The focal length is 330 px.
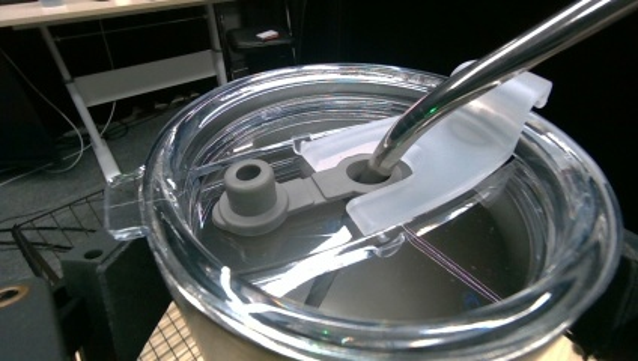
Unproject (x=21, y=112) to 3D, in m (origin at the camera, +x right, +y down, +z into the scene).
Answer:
(-1.232, -0.286, 1.343)

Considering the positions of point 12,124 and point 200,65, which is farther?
point 200,65

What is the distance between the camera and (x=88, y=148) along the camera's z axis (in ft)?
5.843

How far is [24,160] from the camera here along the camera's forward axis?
4.844 feet

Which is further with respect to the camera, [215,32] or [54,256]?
[215,32]

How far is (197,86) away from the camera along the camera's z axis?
2160 mm

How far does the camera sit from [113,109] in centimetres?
187.8

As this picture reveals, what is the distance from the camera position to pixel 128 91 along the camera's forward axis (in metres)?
1.734

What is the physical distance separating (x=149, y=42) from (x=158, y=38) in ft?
0.173

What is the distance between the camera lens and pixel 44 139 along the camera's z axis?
142.8 centimetres

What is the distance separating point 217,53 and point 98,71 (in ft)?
2.011

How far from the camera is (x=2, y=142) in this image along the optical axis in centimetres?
141.1

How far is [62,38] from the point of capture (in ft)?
4.771

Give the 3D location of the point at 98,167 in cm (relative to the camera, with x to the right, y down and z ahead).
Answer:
(-112.5, -6.8, 165.4)

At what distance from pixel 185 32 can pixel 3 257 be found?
1325mm

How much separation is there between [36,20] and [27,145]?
66.0 centimetres

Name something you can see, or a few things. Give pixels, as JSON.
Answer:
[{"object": "clear lid", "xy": [376, 218]}, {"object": "grey stopper", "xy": [250, 193]}, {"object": "metal straw", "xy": [482, 68]}]
